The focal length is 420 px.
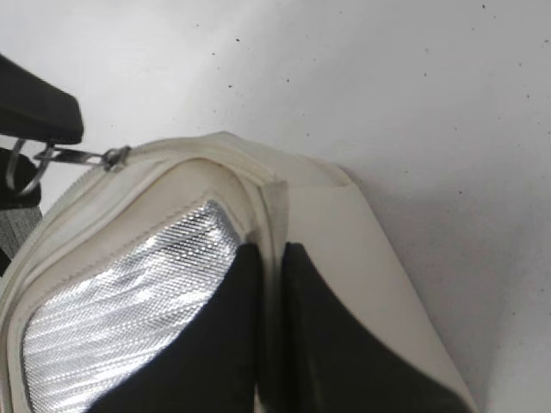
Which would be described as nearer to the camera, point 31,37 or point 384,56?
point 384,56

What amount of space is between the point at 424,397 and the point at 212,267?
77 millimetres

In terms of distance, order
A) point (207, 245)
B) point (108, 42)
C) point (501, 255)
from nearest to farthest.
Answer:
point (207, 245)
point (501, 255)
point (108, 42)

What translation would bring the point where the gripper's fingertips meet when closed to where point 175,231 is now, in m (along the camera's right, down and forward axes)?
(-0.029, -0.013, 0.004)

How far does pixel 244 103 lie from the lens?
0.259 m

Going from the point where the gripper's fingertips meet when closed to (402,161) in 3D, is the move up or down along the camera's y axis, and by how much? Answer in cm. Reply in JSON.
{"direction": "up", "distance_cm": 4.1}

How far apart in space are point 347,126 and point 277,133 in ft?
0.138

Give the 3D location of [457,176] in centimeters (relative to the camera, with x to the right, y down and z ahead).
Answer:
(9.1, -0.7, 21.5)

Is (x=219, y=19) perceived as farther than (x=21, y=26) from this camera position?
No

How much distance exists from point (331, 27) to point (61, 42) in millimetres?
207

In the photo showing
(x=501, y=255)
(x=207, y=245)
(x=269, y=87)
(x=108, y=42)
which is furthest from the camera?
(x=108, y=42)

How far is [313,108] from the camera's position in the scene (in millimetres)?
242

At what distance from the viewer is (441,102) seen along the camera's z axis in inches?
8.48

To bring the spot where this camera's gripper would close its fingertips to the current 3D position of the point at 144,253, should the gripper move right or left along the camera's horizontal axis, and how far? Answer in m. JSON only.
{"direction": "left", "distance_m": 0.040}

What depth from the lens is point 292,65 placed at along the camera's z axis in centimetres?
24.5

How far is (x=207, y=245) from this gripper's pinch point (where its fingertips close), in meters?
0.021

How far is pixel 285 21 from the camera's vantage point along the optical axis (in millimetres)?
245

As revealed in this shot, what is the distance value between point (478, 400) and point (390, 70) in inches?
6.92

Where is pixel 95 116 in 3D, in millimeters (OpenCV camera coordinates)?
(-132, -54, 308)

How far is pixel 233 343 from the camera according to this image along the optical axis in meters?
0.073

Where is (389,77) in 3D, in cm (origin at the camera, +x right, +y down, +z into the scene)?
(5.9, -6.0, 22.4)

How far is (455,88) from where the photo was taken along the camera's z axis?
0.213 meters

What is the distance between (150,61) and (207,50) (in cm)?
4.5

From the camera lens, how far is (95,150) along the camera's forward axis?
31.0cm

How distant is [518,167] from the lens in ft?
0.670

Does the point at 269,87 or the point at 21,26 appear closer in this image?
the point at 269,87
